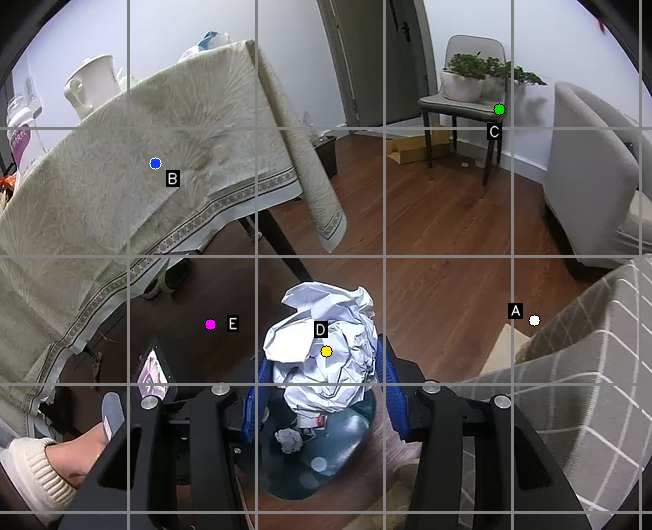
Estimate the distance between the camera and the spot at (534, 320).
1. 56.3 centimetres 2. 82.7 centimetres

1.

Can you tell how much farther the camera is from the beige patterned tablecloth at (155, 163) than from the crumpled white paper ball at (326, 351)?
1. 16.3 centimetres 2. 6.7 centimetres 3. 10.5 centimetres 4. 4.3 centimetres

1.

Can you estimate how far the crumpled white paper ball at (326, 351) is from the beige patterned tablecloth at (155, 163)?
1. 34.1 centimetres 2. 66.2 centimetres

1.

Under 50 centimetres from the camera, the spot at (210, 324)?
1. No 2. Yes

1.

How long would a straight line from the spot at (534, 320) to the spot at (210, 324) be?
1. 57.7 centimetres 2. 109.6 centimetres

2.

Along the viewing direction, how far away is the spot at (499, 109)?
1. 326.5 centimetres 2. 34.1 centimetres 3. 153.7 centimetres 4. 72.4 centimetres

4.

